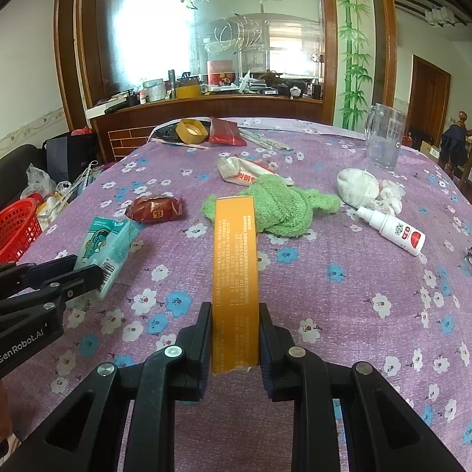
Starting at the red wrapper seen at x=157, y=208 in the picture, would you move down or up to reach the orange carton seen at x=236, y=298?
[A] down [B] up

A

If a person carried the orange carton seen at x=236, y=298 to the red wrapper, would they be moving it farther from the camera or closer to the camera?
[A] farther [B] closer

A

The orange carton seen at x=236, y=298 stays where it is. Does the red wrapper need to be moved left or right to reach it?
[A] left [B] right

B

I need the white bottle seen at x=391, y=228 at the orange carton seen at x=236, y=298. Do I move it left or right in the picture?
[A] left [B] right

A

